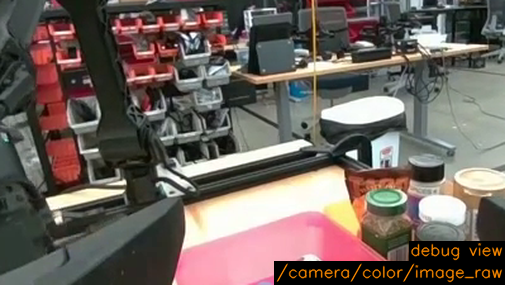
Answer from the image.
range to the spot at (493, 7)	499 cm.
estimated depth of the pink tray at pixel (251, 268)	49 cm.
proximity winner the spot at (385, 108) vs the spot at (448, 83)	The spot at (385, 108).
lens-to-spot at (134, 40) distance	223 cm.
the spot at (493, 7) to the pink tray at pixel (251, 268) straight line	578 cm.
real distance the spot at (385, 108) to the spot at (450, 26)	399 cm.
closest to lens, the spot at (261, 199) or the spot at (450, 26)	The spot at (261, 199).
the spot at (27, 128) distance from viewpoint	258 cm.
